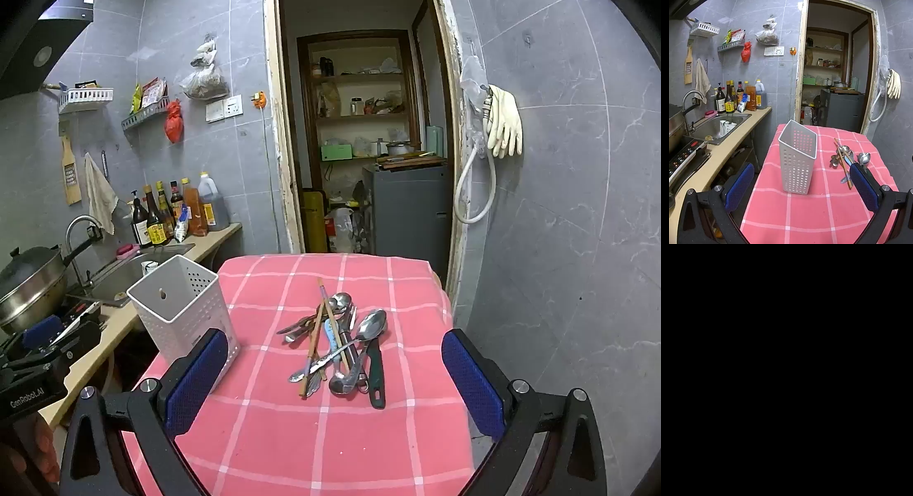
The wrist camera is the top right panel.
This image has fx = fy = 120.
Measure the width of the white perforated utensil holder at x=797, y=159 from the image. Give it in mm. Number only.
73
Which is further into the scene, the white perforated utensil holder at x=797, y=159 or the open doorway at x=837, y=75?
open doorway
